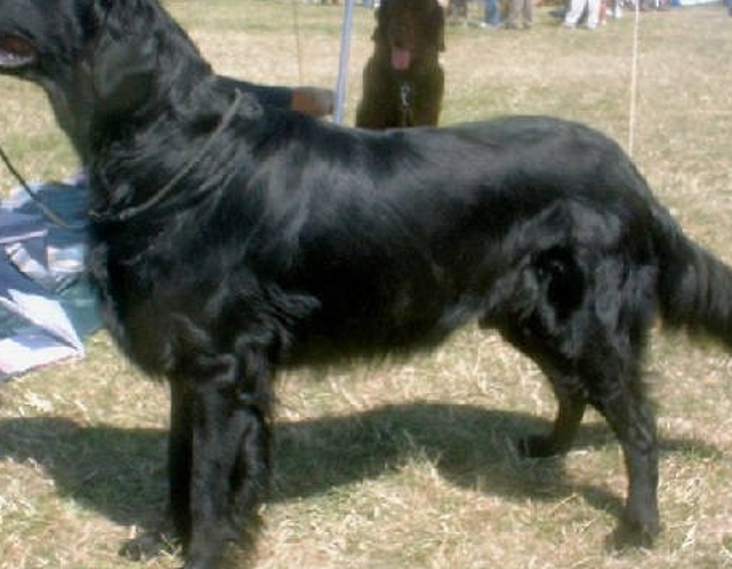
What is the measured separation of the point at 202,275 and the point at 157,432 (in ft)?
4.54

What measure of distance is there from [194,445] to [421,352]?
77cm

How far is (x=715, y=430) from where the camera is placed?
432 cm

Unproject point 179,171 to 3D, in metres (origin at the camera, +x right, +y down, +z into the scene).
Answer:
(-0.50, -0.30, 3.09)

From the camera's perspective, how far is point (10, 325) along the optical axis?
516 cm

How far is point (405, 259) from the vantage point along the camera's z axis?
3.32 metres

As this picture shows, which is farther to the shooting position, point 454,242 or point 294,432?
point 294,432

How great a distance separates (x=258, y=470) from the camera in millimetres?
3237

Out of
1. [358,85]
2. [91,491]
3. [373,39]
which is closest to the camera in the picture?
[91,491]

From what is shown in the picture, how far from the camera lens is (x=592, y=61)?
1654 cm

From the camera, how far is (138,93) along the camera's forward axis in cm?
304

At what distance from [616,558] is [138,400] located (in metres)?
2.02

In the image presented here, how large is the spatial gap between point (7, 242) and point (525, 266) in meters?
2.93

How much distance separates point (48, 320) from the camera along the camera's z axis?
5043 mm

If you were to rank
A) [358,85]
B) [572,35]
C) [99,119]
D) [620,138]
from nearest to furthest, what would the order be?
[99,119] → [620,138] → [358,85] → [572,35]

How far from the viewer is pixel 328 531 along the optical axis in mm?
3627

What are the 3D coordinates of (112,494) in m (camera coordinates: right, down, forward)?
(-0.84, 0.70, 3.86)

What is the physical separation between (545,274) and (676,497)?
3.04 feet

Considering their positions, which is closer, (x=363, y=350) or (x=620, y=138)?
(x=363, y=350)

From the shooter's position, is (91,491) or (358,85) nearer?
(91,491)

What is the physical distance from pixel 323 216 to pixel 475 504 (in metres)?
1.18

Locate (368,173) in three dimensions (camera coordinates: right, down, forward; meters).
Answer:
(0.01, -0.31, 3.28)

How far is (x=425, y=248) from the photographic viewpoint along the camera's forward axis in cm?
333
